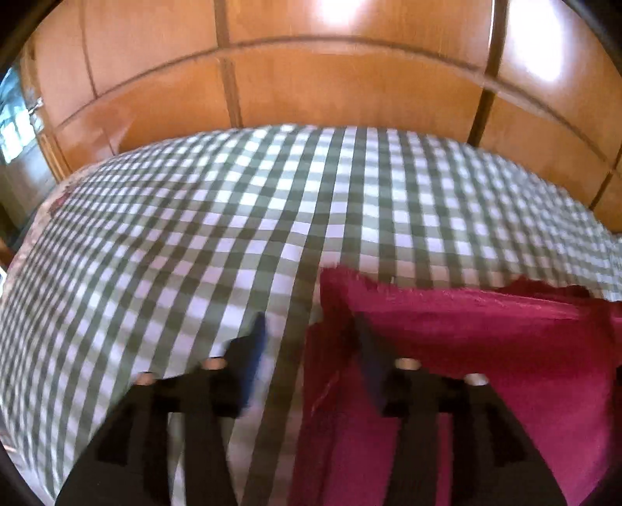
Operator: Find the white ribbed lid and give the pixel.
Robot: I can't find the white ribbed lid in this picture.
Operator: Give a pixel on the checked sheet, and its distance along the optical axis in meters.
Robot: (156,253), 0.19 m
